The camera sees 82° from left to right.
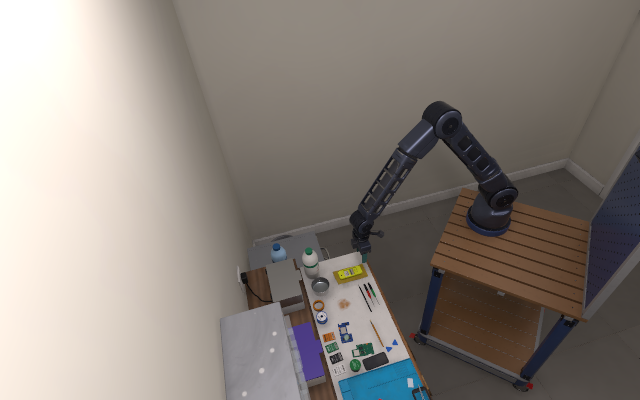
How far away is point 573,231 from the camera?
173.6cm

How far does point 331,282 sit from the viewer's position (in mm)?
1741

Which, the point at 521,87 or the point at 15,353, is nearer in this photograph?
the point at 15,353

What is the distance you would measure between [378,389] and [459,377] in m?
0.969

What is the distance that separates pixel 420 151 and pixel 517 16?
146.2cm

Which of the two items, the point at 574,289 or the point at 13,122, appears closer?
the point at 13,122

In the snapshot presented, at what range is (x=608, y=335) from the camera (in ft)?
7.227

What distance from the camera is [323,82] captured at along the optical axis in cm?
213.0

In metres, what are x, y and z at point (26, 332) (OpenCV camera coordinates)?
(-0.220, 0.099, 0.276)

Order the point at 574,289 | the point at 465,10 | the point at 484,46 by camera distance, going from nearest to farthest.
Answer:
the point at 574,289, the point at 465,10, the point at 484,46

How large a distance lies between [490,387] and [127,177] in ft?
7.286

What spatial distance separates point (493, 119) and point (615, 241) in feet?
5.011

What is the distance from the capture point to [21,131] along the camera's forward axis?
13.05 inches

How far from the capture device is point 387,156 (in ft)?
8.671

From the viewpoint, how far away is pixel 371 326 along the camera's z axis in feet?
5.146

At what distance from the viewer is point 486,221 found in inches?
67.53

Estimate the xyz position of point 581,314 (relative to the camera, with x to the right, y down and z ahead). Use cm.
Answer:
(102.4, 44.8, 144.5)

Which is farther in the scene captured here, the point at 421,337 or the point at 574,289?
the point at 421,337

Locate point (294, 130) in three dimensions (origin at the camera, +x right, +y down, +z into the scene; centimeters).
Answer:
(-15.8, -43.1, 229.1)

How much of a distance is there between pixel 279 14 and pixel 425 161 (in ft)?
4.970

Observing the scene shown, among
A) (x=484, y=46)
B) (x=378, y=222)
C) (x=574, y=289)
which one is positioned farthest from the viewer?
(x=378, y=222)

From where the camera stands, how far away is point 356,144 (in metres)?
2.495

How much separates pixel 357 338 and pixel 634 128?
2.562 m
